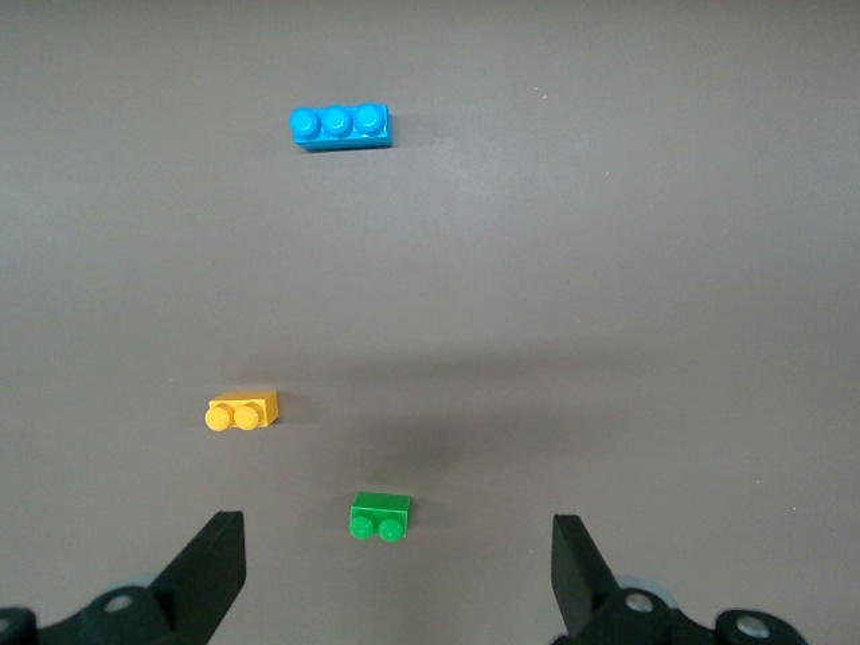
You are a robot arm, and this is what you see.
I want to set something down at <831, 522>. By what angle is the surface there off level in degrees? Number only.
0
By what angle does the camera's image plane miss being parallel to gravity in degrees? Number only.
82
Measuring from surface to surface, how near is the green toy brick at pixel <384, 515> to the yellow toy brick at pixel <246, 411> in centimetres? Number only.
12.7
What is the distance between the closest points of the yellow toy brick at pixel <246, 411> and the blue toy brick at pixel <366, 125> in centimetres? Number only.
26.3
